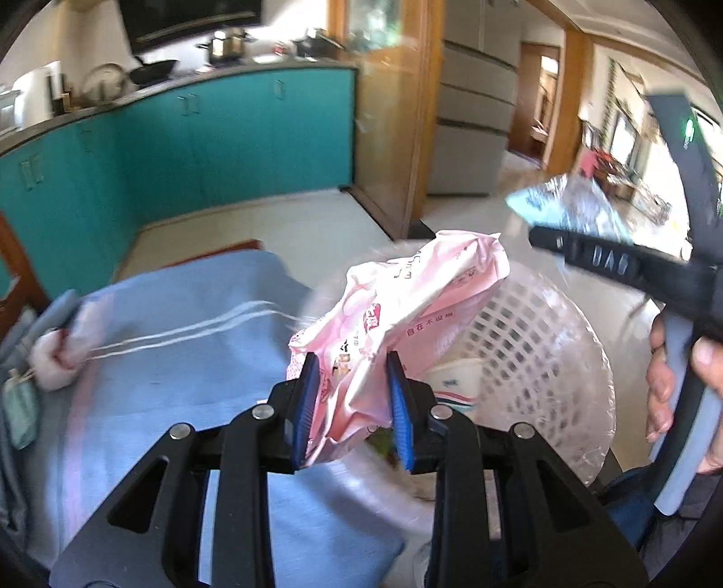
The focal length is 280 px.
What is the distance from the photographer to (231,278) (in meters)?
0.294

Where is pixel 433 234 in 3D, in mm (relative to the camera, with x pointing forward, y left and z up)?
(1266, -397, 271)

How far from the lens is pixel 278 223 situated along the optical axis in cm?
130.9

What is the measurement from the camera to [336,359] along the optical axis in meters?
0.115

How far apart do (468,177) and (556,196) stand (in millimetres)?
1724

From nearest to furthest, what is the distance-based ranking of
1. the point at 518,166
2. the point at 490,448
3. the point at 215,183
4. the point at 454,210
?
the point at 490,448 < the point at 215,183 < the point at 454,210 < the point at 518,166

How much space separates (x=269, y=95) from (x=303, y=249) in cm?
82.1

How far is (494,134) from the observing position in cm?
139.9

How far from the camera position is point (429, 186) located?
5.112 feet

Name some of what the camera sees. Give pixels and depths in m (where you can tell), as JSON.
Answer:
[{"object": "blue cloth", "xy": [181, 353], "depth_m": 0.224}, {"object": "white wad", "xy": [53, 369]}, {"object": "pink bag", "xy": [407, 312], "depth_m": 0.107}, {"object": "basket", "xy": [542, 362]}, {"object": "green pouch", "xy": [21, 410]}]

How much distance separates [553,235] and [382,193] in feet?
3.883

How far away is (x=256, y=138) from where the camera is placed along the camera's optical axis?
3.972 ft

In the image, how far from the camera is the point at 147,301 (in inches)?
10.52

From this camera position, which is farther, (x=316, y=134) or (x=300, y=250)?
(x=316, y=134)

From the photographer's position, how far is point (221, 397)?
194 mm

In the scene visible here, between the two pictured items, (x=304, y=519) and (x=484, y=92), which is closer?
(x=304, y=519)

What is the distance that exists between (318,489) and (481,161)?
1.902 metres

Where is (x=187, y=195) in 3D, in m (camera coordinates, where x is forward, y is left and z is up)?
(1.261, 0.886, 0.524)
